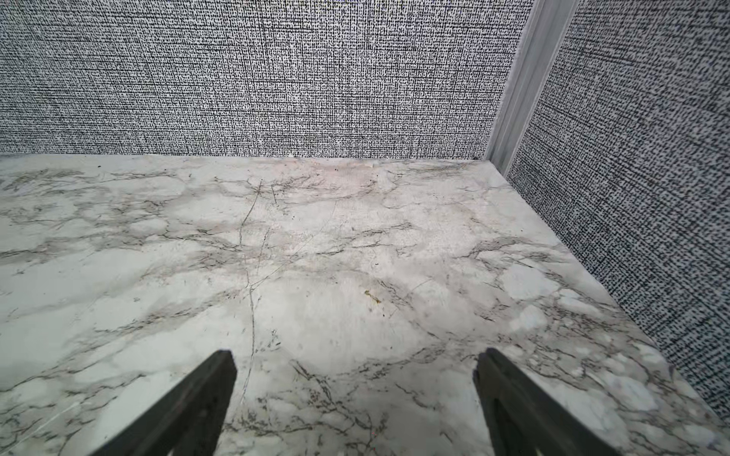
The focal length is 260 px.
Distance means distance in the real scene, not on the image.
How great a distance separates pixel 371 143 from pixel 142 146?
16.34 inches

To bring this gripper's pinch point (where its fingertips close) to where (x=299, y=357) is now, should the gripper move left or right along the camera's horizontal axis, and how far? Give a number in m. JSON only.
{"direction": "left", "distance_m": 0.043}

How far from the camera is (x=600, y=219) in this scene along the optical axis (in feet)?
1.022

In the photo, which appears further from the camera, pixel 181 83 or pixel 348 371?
pixel 181 83

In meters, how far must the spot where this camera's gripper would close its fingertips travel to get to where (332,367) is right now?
0.108

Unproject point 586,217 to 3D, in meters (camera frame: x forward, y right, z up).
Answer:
(0.329, 0.297, 0.005)

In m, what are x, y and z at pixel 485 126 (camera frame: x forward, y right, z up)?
(0.472, 0.239, 0.164)

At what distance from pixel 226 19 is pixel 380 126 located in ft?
0.913

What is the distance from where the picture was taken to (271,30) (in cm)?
38.8

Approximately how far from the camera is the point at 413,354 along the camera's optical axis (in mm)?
198

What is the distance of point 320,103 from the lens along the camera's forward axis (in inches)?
17.42

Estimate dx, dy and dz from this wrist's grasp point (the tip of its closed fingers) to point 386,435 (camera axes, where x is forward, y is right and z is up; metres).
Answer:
(0.065, 0.018, -0.074)

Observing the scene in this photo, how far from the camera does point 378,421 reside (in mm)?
165

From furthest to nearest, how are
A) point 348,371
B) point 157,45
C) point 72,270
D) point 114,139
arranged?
point 114,139 > point 157,45 > point 72,270 > point 348,371

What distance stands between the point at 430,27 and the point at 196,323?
0.470 metres

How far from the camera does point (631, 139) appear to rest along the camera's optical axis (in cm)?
27.9

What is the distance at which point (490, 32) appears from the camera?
15.60 inches

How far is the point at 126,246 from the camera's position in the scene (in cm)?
28.1

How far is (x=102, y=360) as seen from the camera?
0.625ft

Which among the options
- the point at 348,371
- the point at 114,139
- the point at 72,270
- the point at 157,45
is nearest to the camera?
the point at 348,371

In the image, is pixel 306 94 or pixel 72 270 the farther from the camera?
pixel 306 94

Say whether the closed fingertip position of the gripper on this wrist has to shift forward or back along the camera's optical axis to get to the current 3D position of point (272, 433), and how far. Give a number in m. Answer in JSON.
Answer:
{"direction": "forward", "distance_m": 0.065}

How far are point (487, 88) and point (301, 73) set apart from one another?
0.316 m

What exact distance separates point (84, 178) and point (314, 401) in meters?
0.476

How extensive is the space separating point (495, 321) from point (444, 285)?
0.164ft

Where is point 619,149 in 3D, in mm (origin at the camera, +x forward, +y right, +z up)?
(290, 301, 76)

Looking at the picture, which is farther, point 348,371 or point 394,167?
point 394,167
